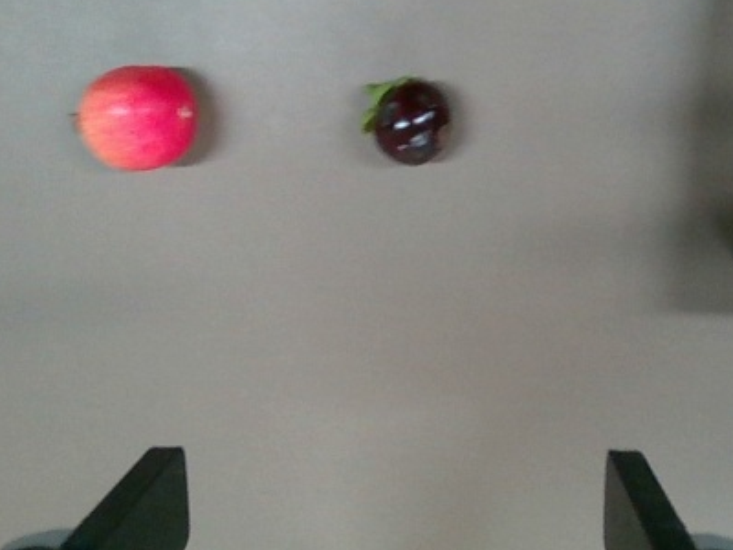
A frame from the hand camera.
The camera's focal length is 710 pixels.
> If the photo were rotated 90 degrees clockwise, would the small dark purple fruit @ x=409, y=120 appear above or below the plain pinkish-red round fruit @ x=136, y=116?
Below
> If this photo were rotated 90 degrees clockwise, would the plain pinkish-red round fruit @ x=136, y=116 be above or below the small dark purple fruit @ x=409, y=120?
Above
